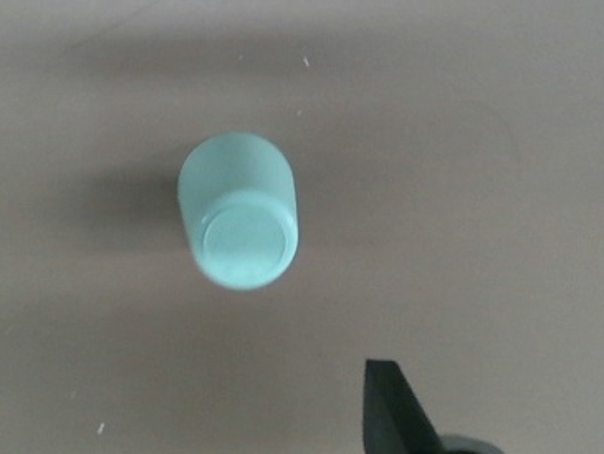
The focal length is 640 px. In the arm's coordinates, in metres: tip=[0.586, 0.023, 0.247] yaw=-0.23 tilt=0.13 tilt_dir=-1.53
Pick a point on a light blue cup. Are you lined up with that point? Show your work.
Light blue cup: at (237, 179)
Spot straight below the gripper: (188, 142)
Gap right in the image ≈ 0.027 m
Gap up in the image ≈ -0.008 m
Image right, in the arm's axes = (cos(yaw), sin(yaw)) = (cos(-0.23), sin(-0.23)) = (0.974, -0.228)
Image up, in the arm's axes = (-sin(yaw), cos(yaw)) = (0.228, 0.974)
Move = gap right * image right + gap up * image up = 0.027 * (0.974, -0.228) + (-0.008) * (0.228, 0.974) = (0.024, -0.014) m
New position = tip + move = (0.586, 0.023) + (0.024, -0.014) = (0.610, 0.009) m
Length of the move = sqrt(0.024^2 + (-0.014)^2) = 0.028 m
Lined up (within 0.02 m)? 0.028 >= 0.02, so no
